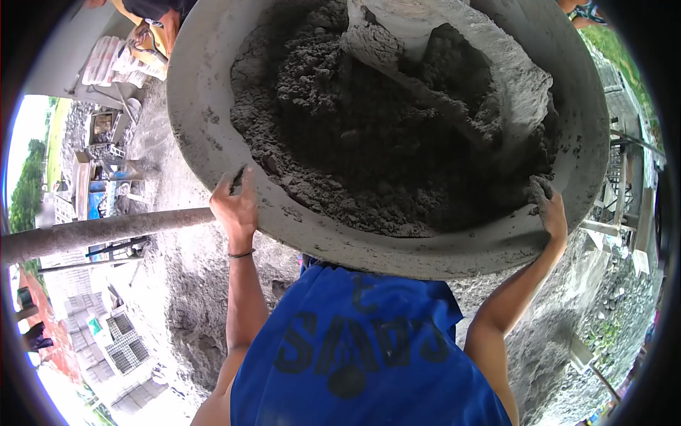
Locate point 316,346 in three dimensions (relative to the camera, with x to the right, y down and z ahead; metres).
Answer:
(-0.021, 0.122, 0.188)

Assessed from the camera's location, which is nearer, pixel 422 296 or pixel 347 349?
pixel 347 349

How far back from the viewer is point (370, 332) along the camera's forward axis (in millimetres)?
211

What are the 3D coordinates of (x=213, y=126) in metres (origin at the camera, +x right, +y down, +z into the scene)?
(-0.371, -0.283, 0.539)

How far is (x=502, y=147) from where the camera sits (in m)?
0.465

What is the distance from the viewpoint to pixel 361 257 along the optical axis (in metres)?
0.361

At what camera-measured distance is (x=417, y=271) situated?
0.334m

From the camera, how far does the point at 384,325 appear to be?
8.67 inches

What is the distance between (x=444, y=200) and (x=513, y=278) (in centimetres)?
45.3

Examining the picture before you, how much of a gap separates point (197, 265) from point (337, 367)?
2045 mm

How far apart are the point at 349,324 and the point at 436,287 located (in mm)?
193

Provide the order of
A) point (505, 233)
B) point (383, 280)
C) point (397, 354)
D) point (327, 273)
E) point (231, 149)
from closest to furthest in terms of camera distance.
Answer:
point (397, 354), point (383, 280), point (327, 273), point (505, 233), point (231, 149)

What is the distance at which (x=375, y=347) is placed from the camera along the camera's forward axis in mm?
190

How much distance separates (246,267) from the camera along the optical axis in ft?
1.096

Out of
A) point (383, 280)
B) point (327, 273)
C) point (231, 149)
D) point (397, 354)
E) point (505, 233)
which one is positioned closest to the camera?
point (397, 354)

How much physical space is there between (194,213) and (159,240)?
6.980ft

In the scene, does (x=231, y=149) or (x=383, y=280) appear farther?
(x=231, y=149)

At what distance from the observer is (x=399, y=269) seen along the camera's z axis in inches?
13.30

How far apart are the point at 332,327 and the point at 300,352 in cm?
5.0

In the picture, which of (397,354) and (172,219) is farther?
(172,219)

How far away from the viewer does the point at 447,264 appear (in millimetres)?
353

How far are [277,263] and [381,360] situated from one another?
1468 millimetres

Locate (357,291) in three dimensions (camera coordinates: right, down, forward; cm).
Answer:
(2.4, 8.7, 26.1)
